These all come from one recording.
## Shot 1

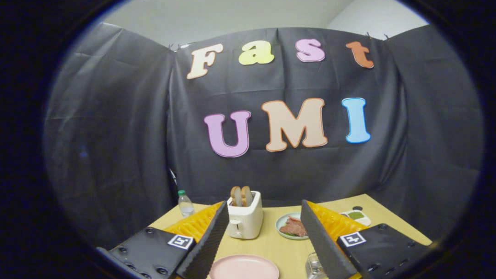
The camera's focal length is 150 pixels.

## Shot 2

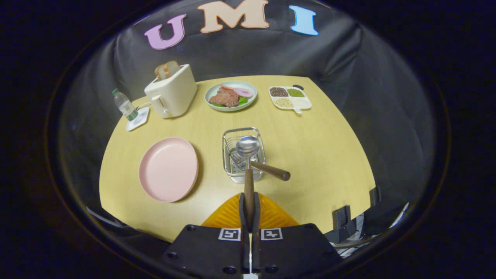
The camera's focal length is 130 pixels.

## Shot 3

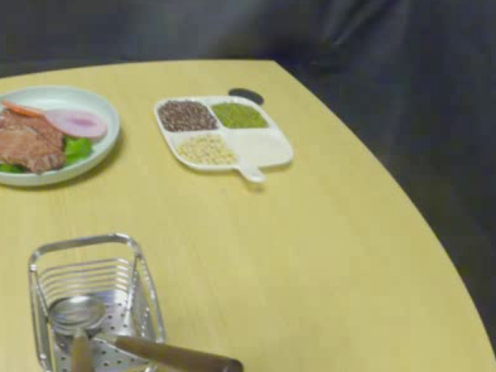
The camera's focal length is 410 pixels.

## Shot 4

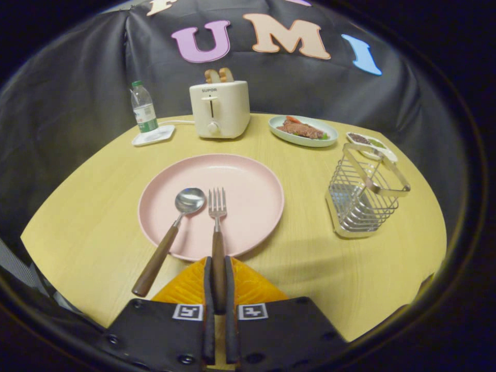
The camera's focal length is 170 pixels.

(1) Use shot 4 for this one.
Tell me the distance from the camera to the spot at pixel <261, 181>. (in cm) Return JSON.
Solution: {"result_cm": 28}
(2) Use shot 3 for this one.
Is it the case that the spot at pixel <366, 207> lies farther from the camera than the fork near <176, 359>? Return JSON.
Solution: {"result": true}
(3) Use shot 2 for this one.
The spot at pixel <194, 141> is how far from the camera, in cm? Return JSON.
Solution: {"result_cm": 37}
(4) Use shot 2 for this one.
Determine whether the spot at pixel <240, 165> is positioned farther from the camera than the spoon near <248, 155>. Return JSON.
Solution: {"result": true}
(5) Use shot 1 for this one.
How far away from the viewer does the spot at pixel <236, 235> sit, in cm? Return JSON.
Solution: {"result_cm": 47}
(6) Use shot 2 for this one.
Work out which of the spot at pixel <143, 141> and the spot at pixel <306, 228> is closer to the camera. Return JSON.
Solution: {"result": "spot at pixel <306, 228>"}
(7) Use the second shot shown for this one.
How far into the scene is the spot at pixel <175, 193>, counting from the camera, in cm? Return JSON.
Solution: {"result_cm": 27}
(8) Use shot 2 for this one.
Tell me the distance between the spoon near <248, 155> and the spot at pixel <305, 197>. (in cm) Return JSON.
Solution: {"result_cm": 20}
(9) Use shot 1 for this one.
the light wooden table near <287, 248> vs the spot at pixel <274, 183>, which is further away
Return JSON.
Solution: {"result": "spot at pixel <274, 183>"}
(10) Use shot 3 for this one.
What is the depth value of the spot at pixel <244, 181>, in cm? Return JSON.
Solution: {"result_cm": 51}
